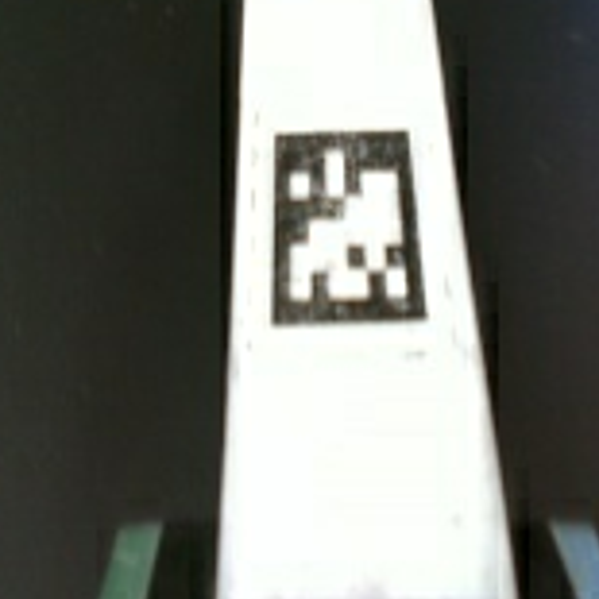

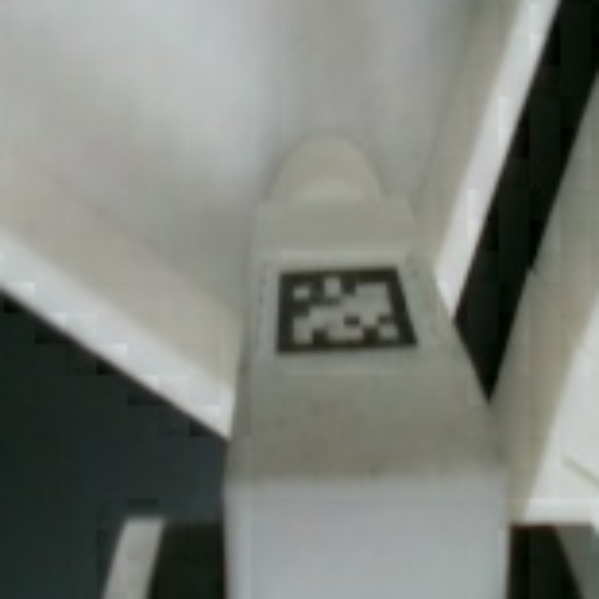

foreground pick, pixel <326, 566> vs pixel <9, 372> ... pixel <326, 566>
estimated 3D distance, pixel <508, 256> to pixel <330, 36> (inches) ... 2
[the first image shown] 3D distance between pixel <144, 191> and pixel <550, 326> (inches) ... 3
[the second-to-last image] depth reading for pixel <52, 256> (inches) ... 5
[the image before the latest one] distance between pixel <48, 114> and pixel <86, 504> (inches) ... 2
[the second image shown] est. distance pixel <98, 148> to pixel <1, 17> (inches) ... 1
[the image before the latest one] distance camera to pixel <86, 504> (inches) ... 4
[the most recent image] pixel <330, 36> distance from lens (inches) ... 6
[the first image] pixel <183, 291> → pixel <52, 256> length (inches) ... 1
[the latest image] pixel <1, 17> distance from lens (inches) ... 6
